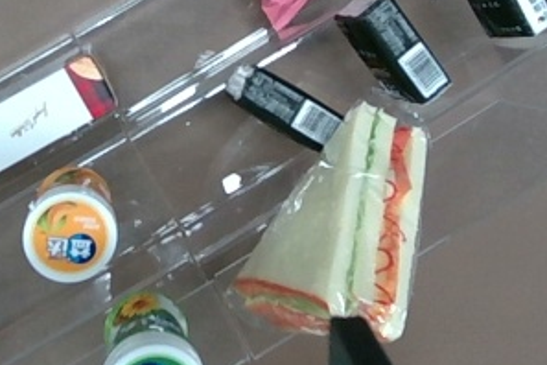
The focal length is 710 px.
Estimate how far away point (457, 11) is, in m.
0.59
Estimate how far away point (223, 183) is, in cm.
58.8
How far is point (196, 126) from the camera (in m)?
0.58
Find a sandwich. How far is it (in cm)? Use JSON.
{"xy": [334, 255], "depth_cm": 35.3}
